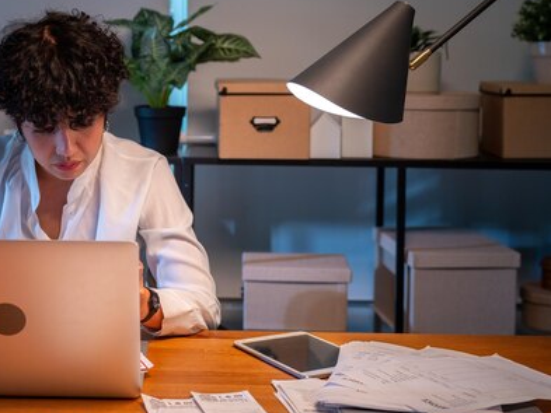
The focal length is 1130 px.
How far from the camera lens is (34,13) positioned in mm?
3988

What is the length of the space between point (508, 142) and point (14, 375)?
2246mm

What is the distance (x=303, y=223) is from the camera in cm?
418

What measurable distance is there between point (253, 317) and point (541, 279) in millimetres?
1087

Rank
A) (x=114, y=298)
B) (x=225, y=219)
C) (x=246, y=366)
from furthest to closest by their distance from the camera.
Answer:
(x=225, y=219)
(x=246, y=366)
(x=114, y=298)

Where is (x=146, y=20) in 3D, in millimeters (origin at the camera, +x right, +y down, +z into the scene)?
(-402, -581, 3517)

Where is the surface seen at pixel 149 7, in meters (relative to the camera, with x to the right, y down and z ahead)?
(-0.44, -0.70, 3.98)

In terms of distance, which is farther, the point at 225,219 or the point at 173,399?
the point at 225,219

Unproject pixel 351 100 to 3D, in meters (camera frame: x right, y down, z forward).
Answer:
(0.11, -0.16, 1.66)

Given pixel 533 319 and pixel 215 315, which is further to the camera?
pixel 533 319

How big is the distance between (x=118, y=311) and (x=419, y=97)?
2.09m

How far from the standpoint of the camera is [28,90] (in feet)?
6.84

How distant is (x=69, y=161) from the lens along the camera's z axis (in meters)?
2.13

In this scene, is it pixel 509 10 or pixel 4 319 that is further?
pixel 509 10

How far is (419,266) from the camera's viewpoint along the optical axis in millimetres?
3525

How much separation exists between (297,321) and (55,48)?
62.2 inches

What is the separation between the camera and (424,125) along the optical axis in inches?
139

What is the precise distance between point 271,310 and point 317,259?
24cm

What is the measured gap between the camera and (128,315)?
62.6 inches

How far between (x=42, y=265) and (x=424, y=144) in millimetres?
2134

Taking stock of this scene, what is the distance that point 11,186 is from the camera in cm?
230

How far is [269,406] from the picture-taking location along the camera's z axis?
1.66 m

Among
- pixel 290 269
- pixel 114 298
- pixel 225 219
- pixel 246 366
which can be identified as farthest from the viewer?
pixel 225 219
